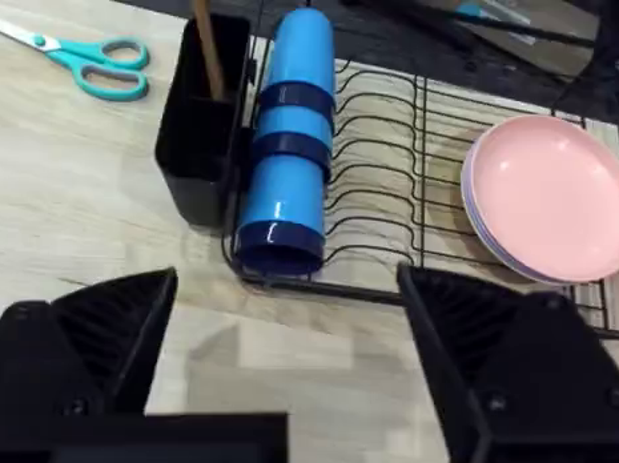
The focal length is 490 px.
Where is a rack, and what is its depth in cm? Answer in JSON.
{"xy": [412, 119], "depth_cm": 54.4}
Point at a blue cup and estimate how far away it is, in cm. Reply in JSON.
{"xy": [281, 226], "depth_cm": 37.8}
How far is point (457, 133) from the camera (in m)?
0.547
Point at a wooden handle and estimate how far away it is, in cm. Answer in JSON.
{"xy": [218, 79], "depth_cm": 41.5}
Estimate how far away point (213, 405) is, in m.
0.415
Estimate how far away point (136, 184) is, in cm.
47.2
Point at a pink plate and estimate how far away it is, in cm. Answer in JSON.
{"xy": [554, 190], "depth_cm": 49.6}
